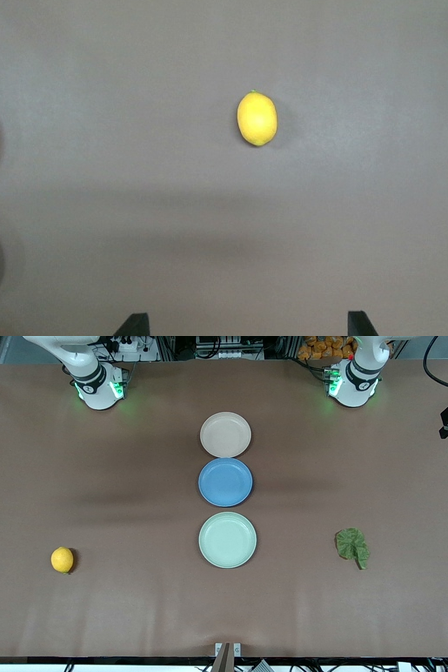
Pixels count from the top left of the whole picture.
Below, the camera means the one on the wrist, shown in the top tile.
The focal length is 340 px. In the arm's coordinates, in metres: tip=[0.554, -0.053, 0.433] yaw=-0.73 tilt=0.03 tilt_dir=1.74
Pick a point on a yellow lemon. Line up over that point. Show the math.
Yellow lemon: at (257, 118)
Spot straight below the gripper: (268, 203)
Gap right in the picture ≈ -0.014 m
Gap up in the picture ≈ 0.140 m
Picture right, in the arm's axes = (cos(yaw), sin(yaw)) = (cos(-0.73), sin(-0.73)) = (0.745, -0.667)
Picture up, in the arm's axes = (-sin(yaw), cos(yaw)) = (0.667, 0.745)
Move = gap right * picture right + gap up * picture up = -0.014 * (0.745, -0.667) + 0.140 * (0.667, 0.745) = (0.083, 0.114) m
Target = tip + move = (0.554, -0.053) + (0.083, 0.114) = (0.637, 0.061) m
Length of the move = sqrt(0.083^2 + 0.114^2) = 0.141 m
Lined up before moving (within 0.02 m)? 0.141 >= 0.02, so no
